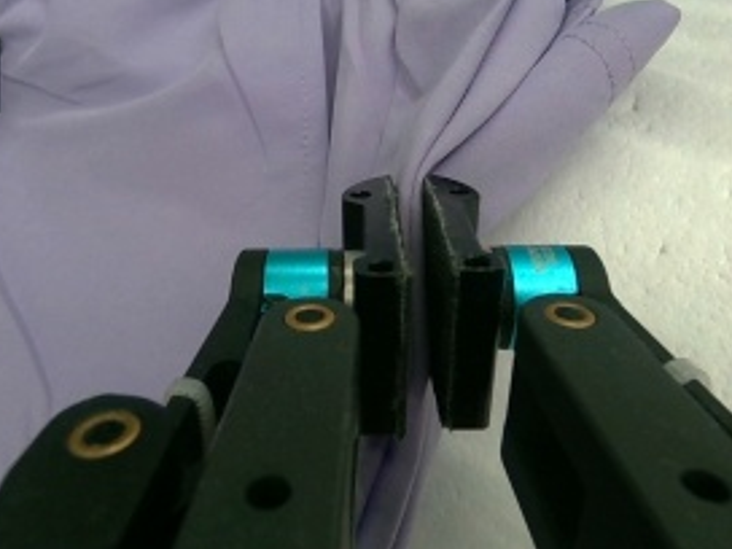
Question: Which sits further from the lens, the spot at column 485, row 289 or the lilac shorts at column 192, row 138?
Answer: lilac shorts at column 192, row 138

